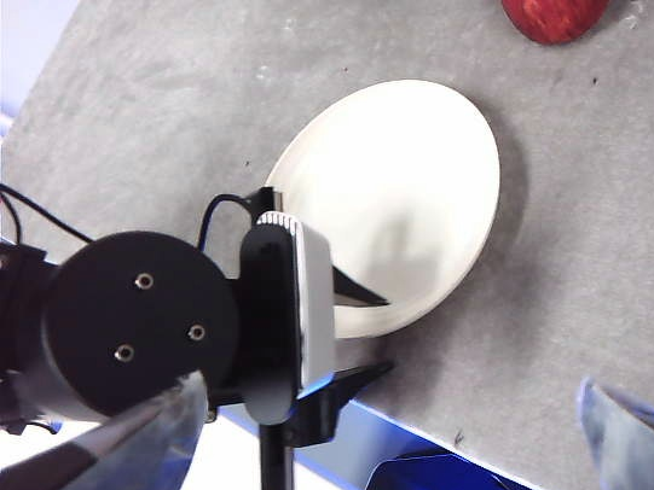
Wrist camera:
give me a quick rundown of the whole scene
A black robot arm with a white-and-black camera-like module reaches over a pale round dish on a grey surface. Part of a red object shows at the top right, and there's something blue along the bottom edge. The camera's own gripper fingers poke in at the lower corners.
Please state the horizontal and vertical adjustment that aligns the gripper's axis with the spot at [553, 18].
Right: 0.098 meters, up: 0.106 meters.
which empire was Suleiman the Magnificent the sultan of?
The Ottoman Empire
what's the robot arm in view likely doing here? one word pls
Manipulation
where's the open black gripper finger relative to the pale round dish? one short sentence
One black finger is over the dish, near its lower edge.
